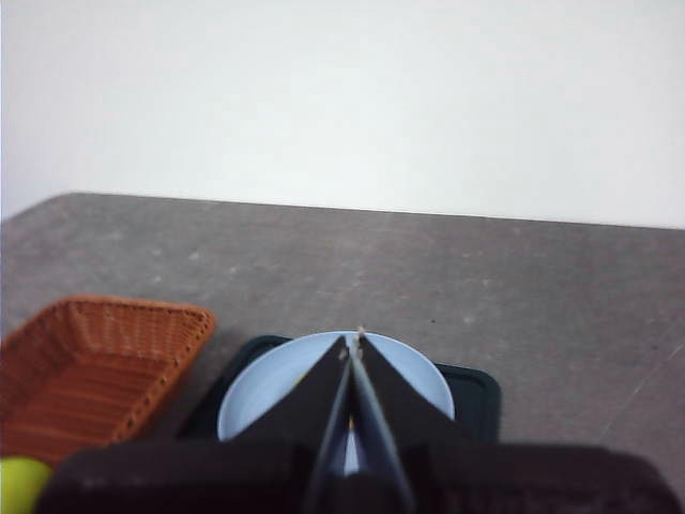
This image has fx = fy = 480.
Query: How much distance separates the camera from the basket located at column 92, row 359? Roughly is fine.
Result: 51 cm
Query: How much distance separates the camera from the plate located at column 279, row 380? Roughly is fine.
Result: 46 cm
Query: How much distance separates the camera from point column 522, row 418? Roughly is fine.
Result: 43 cm
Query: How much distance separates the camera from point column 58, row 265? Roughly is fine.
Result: 71 cm
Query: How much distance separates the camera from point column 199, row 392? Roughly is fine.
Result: 47 cm
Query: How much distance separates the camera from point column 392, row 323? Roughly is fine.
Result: 55 cm
